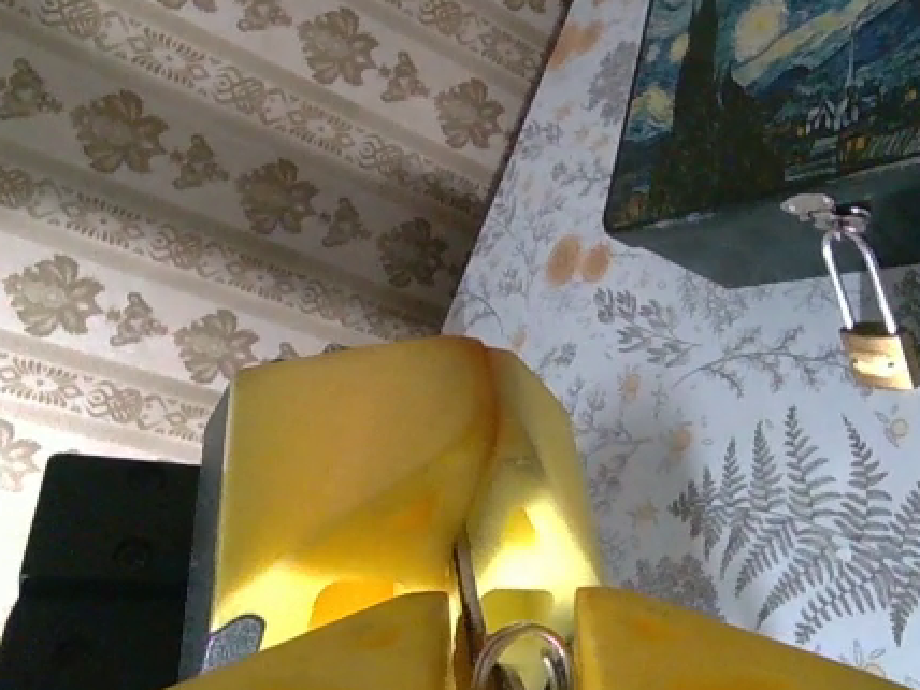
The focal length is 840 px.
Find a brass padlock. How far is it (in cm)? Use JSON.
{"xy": [880, 351], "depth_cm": 34.5}
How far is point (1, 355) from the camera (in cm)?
66.0
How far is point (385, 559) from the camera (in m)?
0.092
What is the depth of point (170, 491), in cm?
15.0
